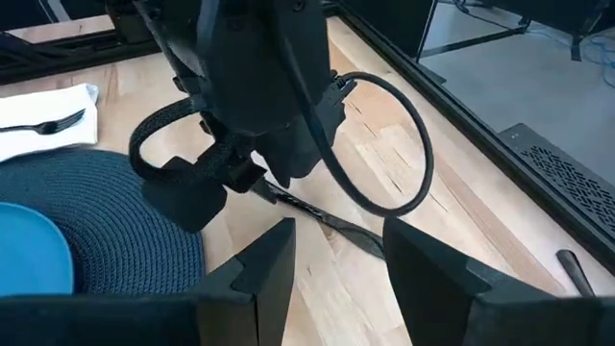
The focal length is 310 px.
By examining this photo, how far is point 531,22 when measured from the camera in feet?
7.753

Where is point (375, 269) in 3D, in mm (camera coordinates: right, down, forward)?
(62, 89, 292)

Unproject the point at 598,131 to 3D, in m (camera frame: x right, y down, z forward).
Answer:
(1.511, -0.228, 1.613)

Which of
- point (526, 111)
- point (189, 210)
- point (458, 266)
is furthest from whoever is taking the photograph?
point (526, 111)

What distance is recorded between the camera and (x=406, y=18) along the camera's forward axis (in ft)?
5.467

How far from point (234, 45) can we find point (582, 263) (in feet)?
1.200

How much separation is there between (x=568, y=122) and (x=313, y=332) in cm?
201.2

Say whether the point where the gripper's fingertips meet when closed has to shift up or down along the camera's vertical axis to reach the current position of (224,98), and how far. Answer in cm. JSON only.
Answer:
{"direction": "up", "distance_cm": 5.0}

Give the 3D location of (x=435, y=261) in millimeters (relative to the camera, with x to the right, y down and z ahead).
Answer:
(29, 20, 71)

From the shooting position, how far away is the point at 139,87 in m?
0.465

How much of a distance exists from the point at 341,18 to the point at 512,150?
1.335ft

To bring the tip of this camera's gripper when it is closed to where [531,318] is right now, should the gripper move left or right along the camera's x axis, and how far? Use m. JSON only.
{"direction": "right", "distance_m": 0.022}

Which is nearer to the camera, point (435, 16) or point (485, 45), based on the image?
point (485, 45)

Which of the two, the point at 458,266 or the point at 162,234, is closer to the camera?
the point at 458,266

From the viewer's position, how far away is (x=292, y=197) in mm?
339

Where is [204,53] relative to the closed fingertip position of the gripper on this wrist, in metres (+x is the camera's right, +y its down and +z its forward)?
(-0.051, -0.065, 0.009)

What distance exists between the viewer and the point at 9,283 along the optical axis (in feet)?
0.909

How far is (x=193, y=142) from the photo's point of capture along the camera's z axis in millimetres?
394

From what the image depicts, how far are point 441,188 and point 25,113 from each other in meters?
0.544

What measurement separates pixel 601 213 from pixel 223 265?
0.771m

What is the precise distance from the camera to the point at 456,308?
0.205ft

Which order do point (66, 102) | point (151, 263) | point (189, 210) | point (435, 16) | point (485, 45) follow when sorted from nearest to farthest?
point (189, 210), point (151, 263), point (66, 102), point (485, 45), point (435, 16)

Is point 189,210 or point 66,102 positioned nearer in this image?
point 189,210

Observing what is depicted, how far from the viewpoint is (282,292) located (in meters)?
0.079

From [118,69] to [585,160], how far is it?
1.914m

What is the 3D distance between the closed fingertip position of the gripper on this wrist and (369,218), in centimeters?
22.5

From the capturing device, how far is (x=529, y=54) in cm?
208.6
